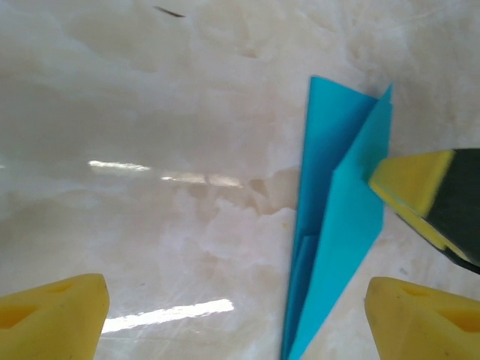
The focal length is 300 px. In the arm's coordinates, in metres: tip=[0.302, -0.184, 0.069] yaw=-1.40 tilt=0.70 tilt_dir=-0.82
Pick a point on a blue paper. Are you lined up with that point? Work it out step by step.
Blue paper: pixel (340, 214)
Going straight down, the gripper lands at: (169, 245)
Gap right in the image ≈ 0.118 m
Gap up in the image ≈ 0.003 m
Image right, in the arm's axes = (cos(yaw), sin(yaw)) = (cos(-1.40), sin(-1.40)) = (0.170, -0.985)
Image up, in the arm's axes = (-sin(yaw), cos(yaw)) = (0.985, 0.170)
Move = gap right · image right + gap up · image up = 0.118 · (0.170, -0.985) + 0.003 · (0.985, 0.170) = (0.023, -0.116) m
New position = tip + move = (0.302, -0.184) + (0.023, -0.116) = (0.325, -0.300) m
Length of the move = √(0.023² + (-0.116)²) = 0.118 m
Lined up (within 0.02 m)? 0.118 ≥ 0.02, so no
